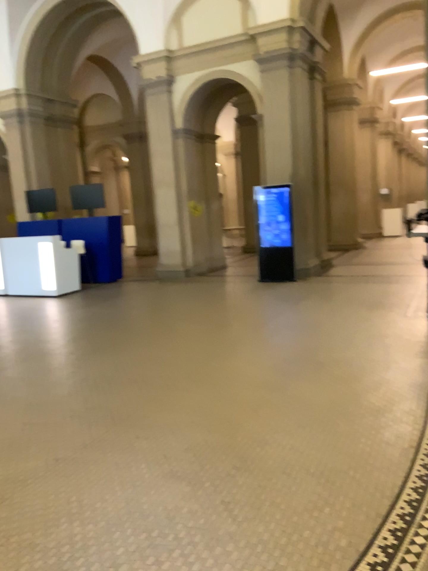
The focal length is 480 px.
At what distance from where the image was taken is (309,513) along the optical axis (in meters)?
2.22

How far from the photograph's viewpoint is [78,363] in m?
4.67

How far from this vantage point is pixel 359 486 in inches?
94.2

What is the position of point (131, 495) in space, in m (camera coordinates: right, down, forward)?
(-0.43, 1.09, 2.45)

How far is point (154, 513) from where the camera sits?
2299 mm

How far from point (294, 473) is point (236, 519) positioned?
1.58 feet

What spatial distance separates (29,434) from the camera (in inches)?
127

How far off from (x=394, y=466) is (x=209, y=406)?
1382 mm

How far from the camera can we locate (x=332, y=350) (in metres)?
4.55

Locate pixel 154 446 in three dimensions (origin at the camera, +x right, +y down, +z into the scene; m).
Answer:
(-0.38, 1.00, 2.95)

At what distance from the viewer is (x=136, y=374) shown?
168 inches

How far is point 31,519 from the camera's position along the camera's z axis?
232 cm

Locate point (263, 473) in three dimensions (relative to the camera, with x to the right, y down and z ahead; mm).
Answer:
(260, 1018, 2574)

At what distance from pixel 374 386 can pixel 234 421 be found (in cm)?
118

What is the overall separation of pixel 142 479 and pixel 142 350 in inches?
96.2

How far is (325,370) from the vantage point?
405 cm
